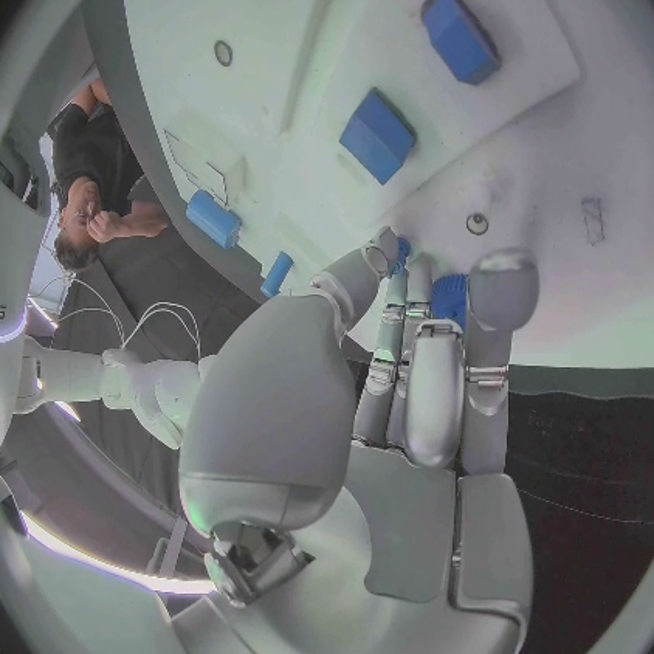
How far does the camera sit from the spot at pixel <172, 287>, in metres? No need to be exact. About 1.04 m from the camera.
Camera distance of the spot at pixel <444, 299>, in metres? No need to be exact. The camera is 0.13 m from the spot at pixel <444, 299>.
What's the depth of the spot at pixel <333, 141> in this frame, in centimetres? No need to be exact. The camera is 9 cm from the spot at pixel <333, 141>.
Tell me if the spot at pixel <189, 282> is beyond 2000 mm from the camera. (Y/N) N
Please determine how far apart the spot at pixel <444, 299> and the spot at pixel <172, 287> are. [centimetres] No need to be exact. Best guess: 135 cm.
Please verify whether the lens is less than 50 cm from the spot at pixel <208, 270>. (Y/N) N
